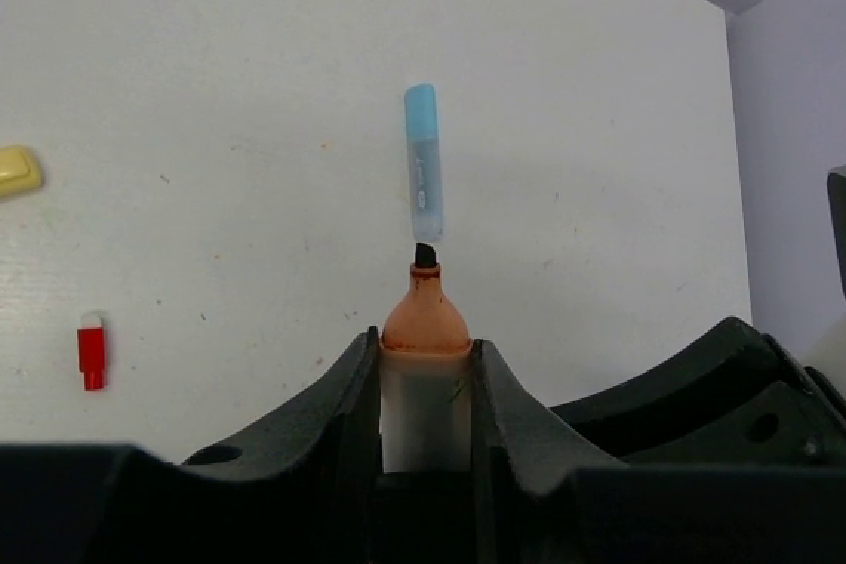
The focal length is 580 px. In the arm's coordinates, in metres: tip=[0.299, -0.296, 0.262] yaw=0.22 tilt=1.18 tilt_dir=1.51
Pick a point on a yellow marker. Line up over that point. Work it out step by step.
Yellow marker: pixel (9, 168)
Going straight down, the gripper lands at: (431, 350)
Offset right in the image ≈ -0.116 m
Offset up in the image ≈ 0.103 m
Image right, in the arm's axes = (cos(yaw), sin(yaw)) = (cos(0.22), sin(0.22)) = (0.976, 0.218)
Image up, in the arm's axes = (-sin(yaw), cos(yaw)) = (-0.218, 0.976)
Move = offset right × image right + offset up × image up = -0.116 × (0.976, 0.218) + 0.103 × (-0.218, 0.976) = (-0.136, 0.075) m
Goal = tip + move = (0.299, -0.296) + (-0.136, 0.075) = (0.163, -0.221) m
Distance to move = √((-0.136)² + 0.075²) = 0.155 m
Lined up before moving (within 0.02 m)? 0.155 ≥ 0.02, so no
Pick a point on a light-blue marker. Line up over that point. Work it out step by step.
Light-blue marker: pixel (418, 99)
Going straight down, the gripper lands at: (431, 350)
Offset right in the image ≈ 0.118 m (measured in the arm's xy plane; from this camera angle, the point appears left of the landing spot)
Offset up in the image ≈ 0.213 m
Image right, in the arm's axes = (cos(yaw), sin(yaw)) = (cos(0.22), sin(0.22)) = (0.976, 0.218)
Image up, in the arm's axes = (-sin(yaw), cos(yaw)) = (-0.218, 0.976)
Move = offset right × image right + offset up × image up = 0.118 × (0.976, 0.218) + 0.213 × (-0.218, 0.976) = (0.069, 0.234) m
Goal = tip + move = (0.299, -0.296) + (0.069, 0.234) = (0.368, -0.062) m
Distance to move = √(0.069² + 0.234²) = 0.244 m
Lined up before moving (within 0.02 m)? 0.244 ≥ 0.02, so no
